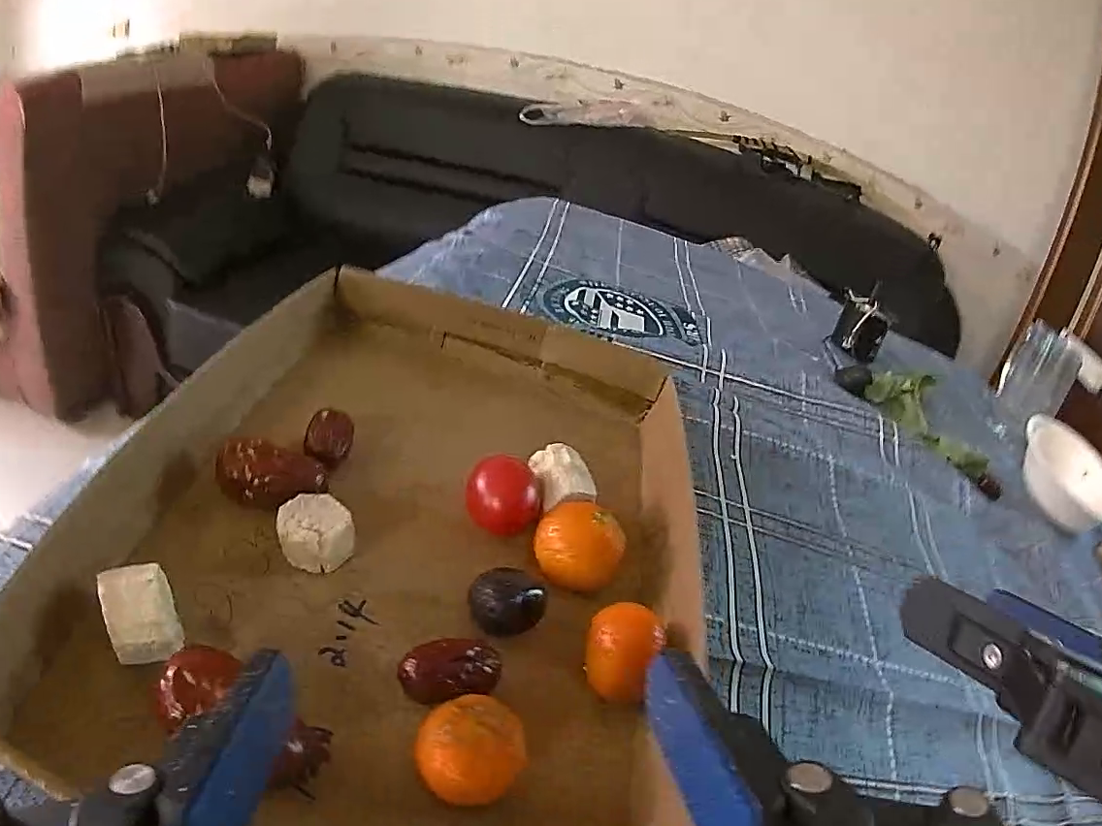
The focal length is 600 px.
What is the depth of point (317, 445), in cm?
24.0
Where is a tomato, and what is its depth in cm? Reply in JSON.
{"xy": [502, 492], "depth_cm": 23.1}
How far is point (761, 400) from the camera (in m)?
0.387
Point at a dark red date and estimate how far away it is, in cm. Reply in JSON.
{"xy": [194, 682], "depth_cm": 14.1}
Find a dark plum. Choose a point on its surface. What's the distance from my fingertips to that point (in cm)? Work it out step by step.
Where the fingertips would meet: pixel (471, 653), depth ≈ 13.1 cm
Dark plum: pixel (506, 599), depth ≈ 19.6 cm
Forward = object depth - fingertip depth = 19.6 - 13.1 = 6.5 cm
Right of the fingertips ≈ 1.2 cm
Down from the fingertips ≈ -0.1 cm
Distance = √(forward² + right² + down²) = √(6.5² + 1.2² + (-0.1)²) = 6.6 cm
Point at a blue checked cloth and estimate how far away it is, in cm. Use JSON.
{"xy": [844, 524], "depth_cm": 30.6}
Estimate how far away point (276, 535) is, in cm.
21.7
